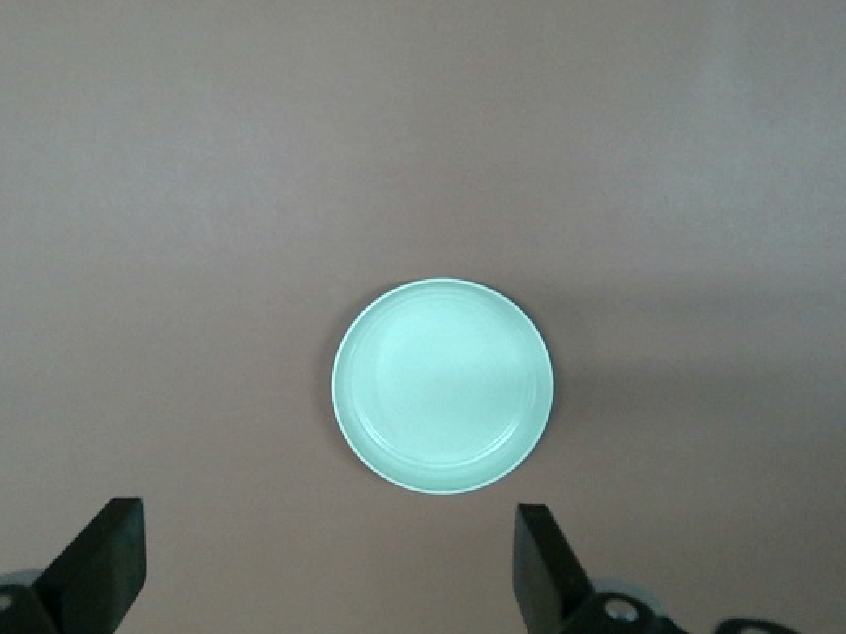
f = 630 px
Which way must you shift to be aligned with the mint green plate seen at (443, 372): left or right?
Right.

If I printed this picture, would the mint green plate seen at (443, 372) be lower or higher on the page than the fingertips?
Higher.

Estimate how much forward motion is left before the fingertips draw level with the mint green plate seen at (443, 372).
16.6 in.

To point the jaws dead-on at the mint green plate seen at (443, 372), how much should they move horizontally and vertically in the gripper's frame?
Right 3.0 in, down 1.8 in.

